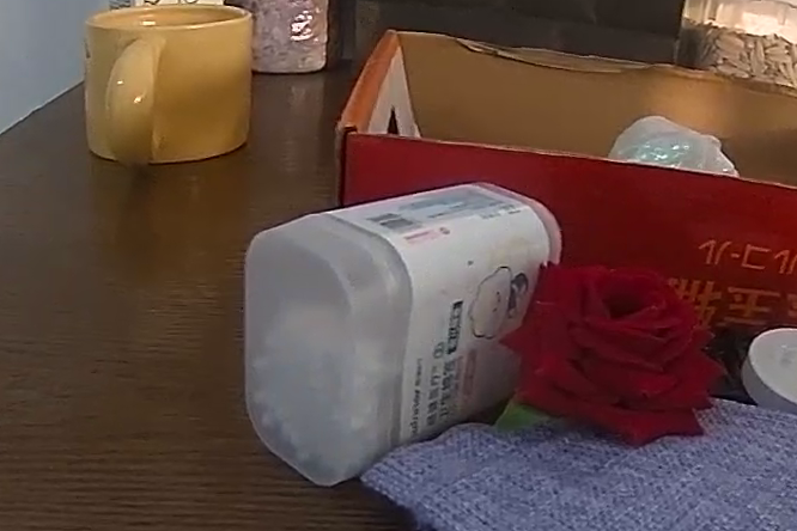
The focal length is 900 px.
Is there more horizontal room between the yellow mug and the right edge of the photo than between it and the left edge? yes
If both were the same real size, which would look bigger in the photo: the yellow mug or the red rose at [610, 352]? the red rose
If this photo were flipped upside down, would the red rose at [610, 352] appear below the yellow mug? no
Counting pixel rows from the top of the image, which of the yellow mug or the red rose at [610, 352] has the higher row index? the red rose
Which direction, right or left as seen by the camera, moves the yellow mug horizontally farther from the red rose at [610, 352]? left
